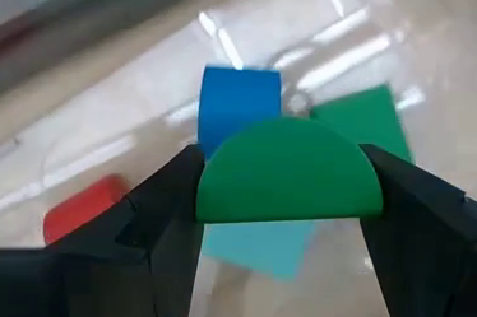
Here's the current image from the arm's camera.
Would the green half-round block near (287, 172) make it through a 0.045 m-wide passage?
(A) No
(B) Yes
B

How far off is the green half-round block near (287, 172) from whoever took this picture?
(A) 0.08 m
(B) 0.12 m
A

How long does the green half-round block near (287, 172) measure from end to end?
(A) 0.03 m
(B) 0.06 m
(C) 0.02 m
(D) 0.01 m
A

